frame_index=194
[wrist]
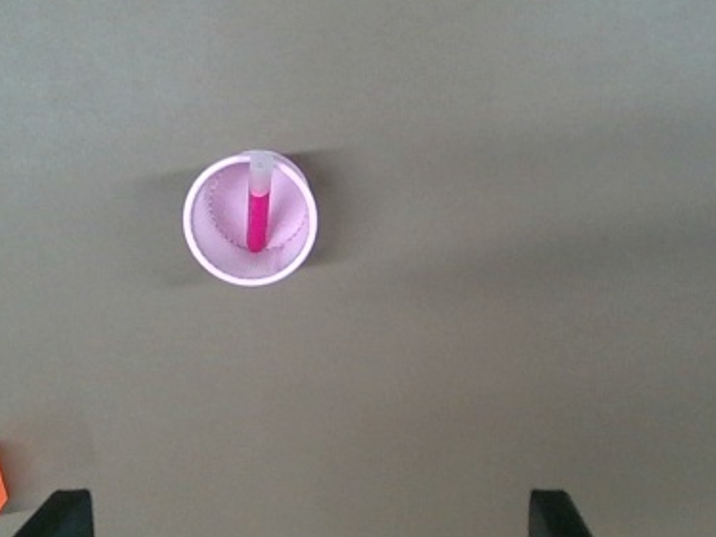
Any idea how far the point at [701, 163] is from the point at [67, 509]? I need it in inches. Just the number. 23.6
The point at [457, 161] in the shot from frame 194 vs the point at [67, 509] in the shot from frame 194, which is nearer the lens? point at [67, 509] in the shot from frame 194
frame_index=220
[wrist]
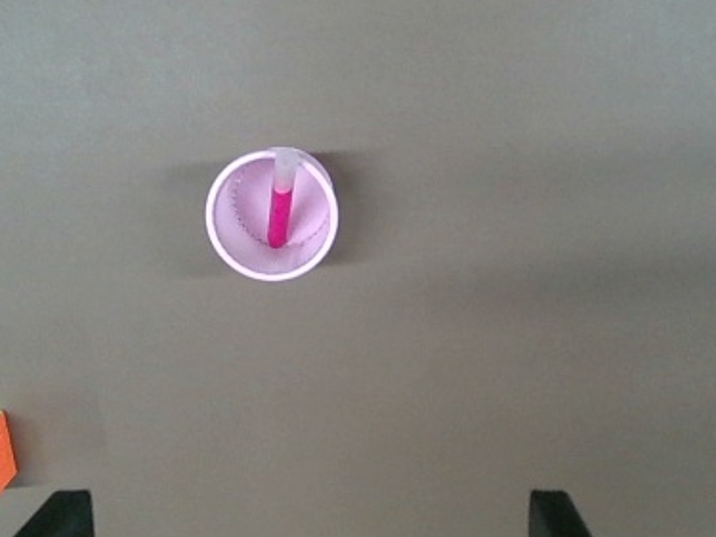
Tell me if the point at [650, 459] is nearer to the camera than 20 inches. No.
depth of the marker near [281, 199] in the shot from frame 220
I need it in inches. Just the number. 21.1
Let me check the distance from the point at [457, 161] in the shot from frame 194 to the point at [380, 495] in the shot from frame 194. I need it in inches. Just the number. 11.8
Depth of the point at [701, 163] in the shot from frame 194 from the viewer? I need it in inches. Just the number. 24.2
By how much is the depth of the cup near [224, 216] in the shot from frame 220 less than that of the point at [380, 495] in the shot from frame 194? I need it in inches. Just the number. 4.2
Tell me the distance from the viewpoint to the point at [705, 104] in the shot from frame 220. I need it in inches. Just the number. 23.3
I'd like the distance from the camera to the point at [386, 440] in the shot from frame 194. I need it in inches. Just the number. 25.5
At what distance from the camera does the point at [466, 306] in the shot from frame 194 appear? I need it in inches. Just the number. 24.7
